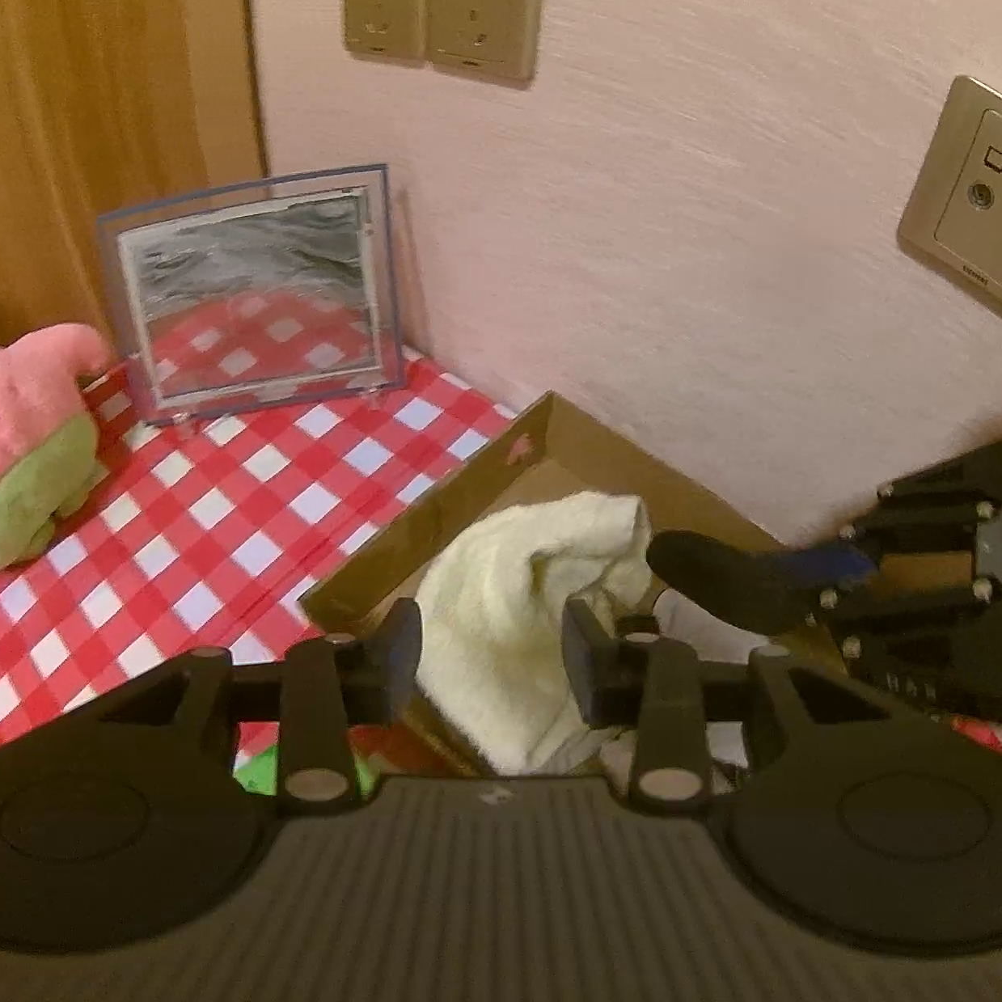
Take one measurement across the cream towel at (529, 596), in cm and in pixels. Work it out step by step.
True size ≈ 12.6 cm
Opposite edges: (476, 746), (566, 497)
Size in the image = √((566 - 476)² + (746 - 497)²) = 265 px
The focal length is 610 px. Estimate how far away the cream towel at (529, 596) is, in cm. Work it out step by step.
Depth = focal length · true size / size in the image = 610 · 12.6 / 265 = 29.0 cm
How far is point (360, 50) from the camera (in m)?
0.36
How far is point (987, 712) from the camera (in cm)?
12.5
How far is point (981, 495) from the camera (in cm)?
18.2
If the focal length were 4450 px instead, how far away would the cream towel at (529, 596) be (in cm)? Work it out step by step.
Depth = focal length · true size / size in the image = 4450 · 12.6 / 265 = 211.6 cm
